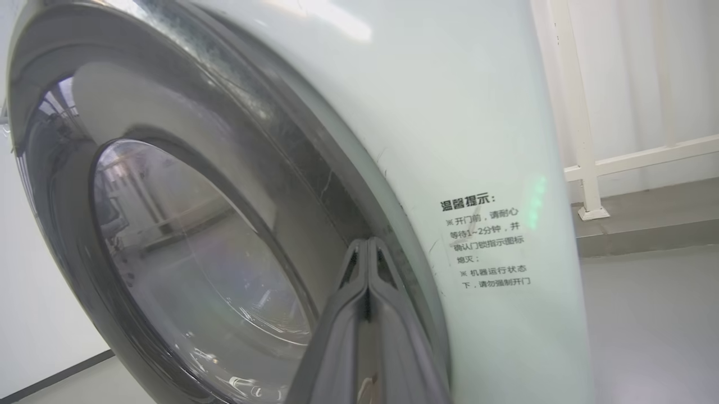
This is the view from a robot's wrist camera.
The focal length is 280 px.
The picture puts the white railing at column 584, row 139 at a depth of 28.0 inches.
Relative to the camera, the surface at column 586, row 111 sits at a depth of 27.5 inches.
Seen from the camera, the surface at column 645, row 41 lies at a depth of 24.8 inches.
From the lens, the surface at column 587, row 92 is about 28.1 inches away.
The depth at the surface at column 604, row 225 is 28.1 inches.
